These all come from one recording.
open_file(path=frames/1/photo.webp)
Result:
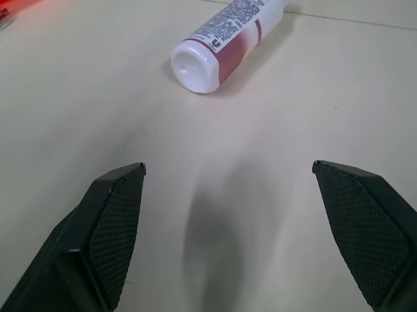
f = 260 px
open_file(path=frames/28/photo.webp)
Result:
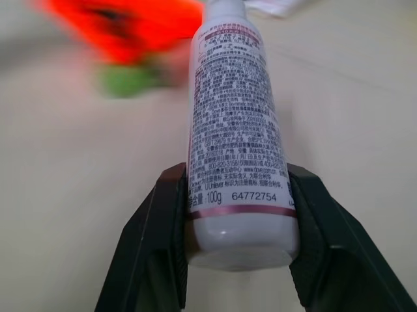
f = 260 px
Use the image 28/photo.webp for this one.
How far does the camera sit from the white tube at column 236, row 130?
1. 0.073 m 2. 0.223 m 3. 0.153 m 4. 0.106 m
1
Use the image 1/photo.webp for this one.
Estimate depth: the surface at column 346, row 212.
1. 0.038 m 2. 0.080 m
2
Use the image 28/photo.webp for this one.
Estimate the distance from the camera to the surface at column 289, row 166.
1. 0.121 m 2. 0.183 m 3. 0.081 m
3
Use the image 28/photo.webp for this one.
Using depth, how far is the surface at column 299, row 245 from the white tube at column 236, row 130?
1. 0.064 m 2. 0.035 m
2
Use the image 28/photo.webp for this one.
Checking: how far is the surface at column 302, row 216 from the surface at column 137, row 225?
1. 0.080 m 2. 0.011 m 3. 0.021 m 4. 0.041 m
4
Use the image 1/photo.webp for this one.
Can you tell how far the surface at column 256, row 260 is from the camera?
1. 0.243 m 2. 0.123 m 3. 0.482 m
2
